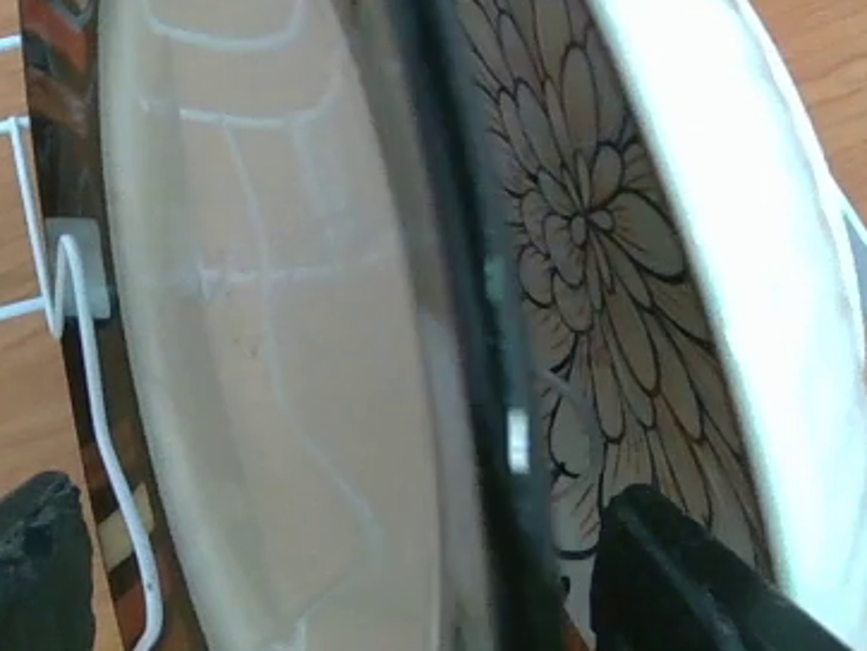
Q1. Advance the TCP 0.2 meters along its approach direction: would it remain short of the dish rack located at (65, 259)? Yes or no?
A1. no

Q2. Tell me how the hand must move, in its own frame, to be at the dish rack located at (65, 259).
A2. left: 6.7 centimeters; down: 4.0 centimeters; forward: 11.7 centimeters

